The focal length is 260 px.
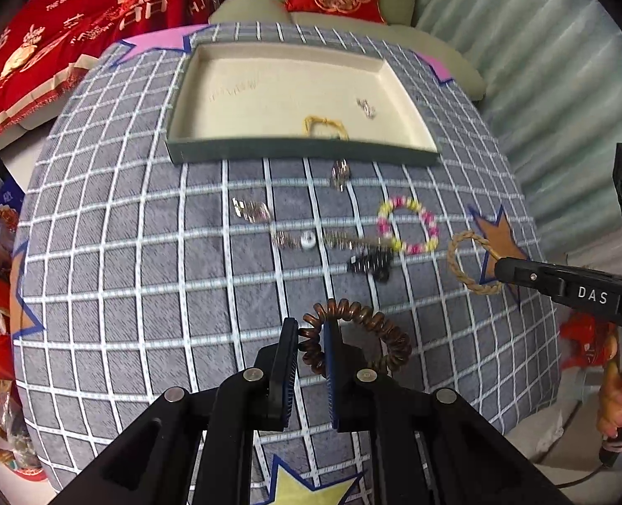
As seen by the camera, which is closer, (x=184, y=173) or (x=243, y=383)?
(x=243, y=383)

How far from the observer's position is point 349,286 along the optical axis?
217mm

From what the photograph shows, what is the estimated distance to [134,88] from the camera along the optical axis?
0.237 meters

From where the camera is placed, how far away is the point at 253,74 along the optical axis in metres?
0.278

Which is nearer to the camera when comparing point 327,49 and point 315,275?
point 315,275

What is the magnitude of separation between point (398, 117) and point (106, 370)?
0.444 metres

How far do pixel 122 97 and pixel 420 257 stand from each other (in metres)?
0.425

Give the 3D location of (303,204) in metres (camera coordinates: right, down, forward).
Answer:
(-0.007, -0.044, 0.232)

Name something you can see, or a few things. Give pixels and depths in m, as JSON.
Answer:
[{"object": "worktop", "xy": [121, 246], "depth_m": 0.180}, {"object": "tray", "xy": [304, 150], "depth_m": 0.234}, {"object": "black hair clip", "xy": [371, 262], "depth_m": 0.228}]

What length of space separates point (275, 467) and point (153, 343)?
14.2 centimetres

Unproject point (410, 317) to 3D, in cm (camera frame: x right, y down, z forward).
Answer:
(9.3, 6.0, 22.2)

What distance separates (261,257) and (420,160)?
213mm

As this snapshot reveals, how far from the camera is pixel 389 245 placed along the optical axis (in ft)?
0.784

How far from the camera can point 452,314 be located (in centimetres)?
23.4

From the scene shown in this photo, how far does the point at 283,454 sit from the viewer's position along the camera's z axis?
15.9 centimetres

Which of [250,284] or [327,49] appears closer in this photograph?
[250,284]

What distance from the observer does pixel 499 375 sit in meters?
0.226

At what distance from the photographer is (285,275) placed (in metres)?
0.207
